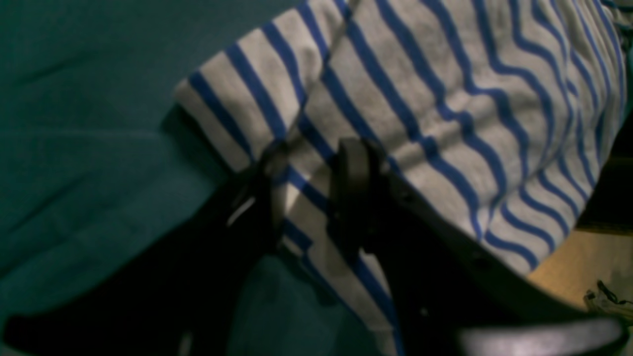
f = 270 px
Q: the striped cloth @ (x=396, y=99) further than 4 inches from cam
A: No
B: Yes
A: B: Yes
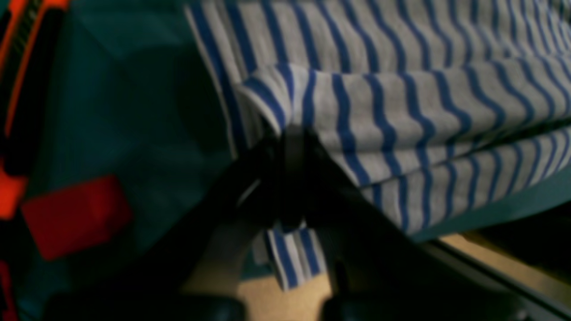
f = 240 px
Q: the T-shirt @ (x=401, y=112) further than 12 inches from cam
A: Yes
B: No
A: B: No
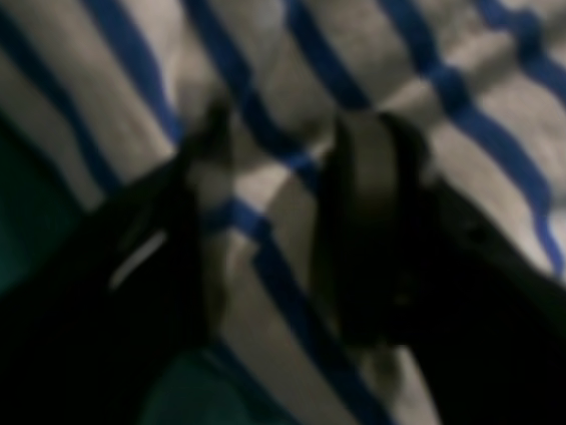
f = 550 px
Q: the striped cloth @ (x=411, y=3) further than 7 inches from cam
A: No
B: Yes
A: A: No
